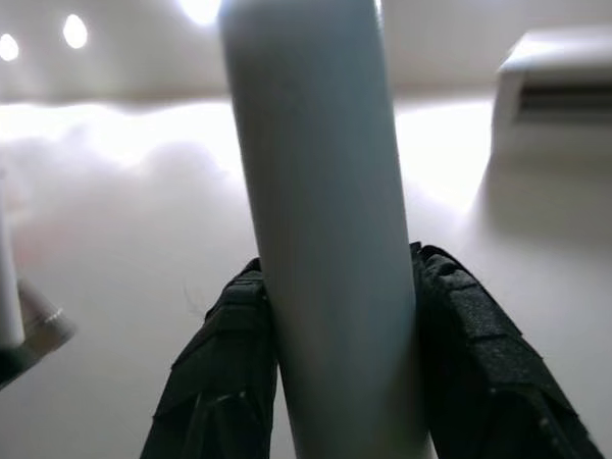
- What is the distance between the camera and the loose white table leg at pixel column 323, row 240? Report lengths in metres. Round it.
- 0.07 m
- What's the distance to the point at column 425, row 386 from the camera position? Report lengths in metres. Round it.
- 0.07 m
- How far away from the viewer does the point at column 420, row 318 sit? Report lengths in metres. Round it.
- 0.08 m
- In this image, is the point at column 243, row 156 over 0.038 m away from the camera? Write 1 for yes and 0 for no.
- 1
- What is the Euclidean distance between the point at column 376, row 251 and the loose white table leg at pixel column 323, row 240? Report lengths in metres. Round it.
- 0.01 m
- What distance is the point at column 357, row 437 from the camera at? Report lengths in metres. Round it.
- 0.07 m
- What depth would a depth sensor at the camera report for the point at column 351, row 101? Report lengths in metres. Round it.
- 0.06 m
